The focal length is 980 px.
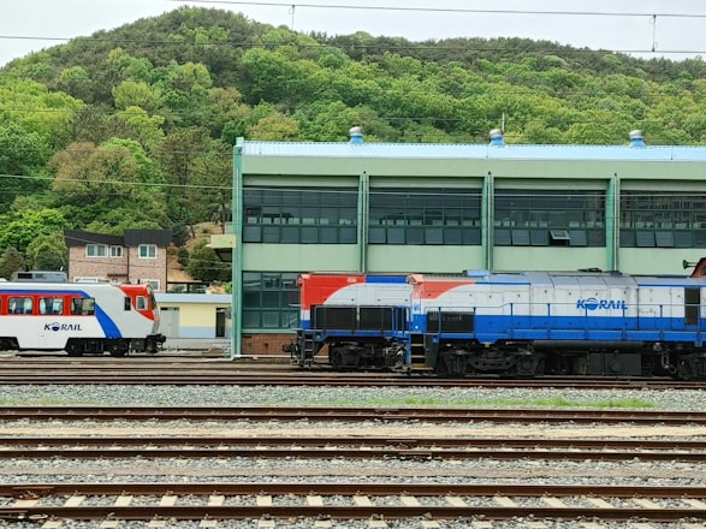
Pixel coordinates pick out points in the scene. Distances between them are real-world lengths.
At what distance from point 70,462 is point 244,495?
119 inches

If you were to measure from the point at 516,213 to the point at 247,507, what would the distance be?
27934 mm

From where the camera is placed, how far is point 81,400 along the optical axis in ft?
60.9

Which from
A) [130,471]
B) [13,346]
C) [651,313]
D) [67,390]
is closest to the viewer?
[130,471]

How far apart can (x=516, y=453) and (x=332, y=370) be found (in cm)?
1584

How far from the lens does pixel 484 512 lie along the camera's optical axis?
9516 mm

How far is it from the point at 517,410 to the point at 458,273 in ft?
60.5

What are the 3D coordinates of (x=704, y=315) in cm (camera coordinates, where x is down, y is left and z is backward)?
(133, -914, -2614)

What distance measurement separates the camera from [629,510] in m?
9.68

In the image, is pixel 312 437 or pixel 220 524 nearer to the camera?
pixel 220 524

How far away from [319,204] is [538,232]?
26.3 ft

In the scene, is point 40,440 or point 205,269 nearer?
point 40,440

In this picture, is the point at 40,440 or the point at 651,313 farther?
the point at 651,313

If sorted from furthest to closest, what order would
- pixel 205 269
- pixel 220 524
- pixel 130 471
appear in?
pixel 205 269, pixel 130 471, pixel 220 524

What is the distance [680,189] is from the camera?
3664 centimetres

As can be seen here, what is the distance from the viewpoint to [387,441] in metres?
13.4

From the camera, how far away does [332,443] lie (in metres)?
13.4

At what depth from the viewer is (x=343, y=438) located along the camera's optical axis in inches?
530

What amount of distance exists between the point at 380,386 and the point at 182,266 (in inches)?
2142

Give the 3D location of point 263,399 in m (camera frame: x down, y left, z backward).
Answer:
(2.73, 1.79, -19.65)

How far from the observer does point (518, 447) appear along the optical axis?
1360cm

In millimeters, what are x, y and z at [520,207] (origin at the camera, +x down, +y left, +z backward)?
(-2083, -6077, -36125)

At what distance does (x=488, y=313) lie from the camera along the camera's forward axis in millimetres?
25731
